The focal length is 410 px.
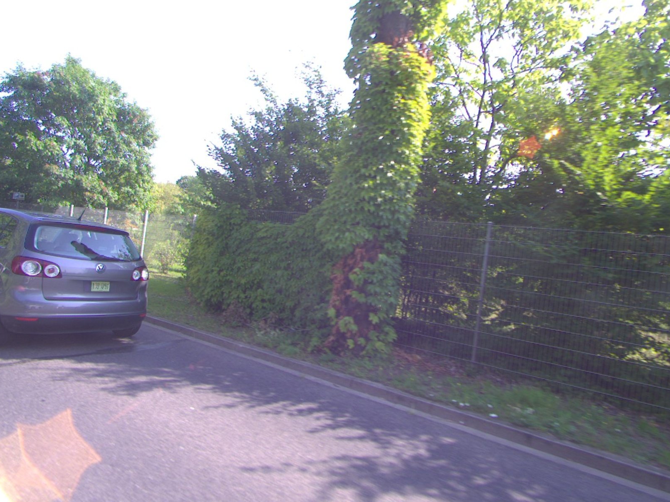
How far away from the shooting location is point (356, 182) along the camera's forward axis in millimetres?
5547

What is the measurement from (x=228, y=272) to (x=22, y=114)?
14.8m

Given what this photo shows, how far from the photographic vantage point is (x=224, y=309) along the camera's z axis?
8248mm

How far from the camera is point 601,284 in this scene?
19.2ft

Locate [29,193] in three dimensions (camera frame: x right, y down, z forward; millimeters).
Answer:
(-14958, -2670, 21022)

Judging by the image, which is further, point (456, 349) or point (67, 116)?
point (67, 116)

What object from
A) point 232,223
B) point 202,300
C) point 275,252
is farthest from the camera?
point 202,300

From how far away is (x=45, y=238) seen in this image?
4649 mm

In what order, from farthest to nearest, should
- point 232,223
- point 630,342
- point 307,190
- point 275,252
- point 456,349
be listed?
1. point 307,190
2. point 232,223
3. point 275,252
4. point 456,349
5. point 630,342

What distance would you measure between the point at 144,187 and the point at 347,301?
1857 centimetres

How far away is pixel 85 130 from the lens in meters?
23.2

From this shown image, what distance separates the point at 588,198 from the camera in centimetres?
518

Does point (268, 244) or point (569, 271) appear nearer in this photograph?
point (569, 271)

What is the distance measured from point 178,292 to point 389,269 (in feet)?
23.2

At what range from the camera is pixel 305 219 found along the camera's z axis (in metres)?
7.14

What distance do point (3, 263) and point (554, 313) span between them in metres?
6.61

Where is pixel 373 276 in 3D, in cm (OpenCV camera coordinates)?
(52, 33, 556)

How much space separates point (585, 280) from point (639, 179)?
1.52 metres

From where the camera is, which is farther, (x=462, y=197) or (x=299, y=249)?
(x=462, y=197)

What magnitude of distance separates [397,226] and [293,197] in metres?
3.55

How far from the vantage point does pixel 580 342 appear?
5.30 m

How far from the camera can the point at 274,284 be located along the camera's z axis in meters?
7.38

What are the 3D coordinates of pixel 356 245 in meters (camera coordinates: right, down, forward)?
(0.29, -0.07, 5.56)
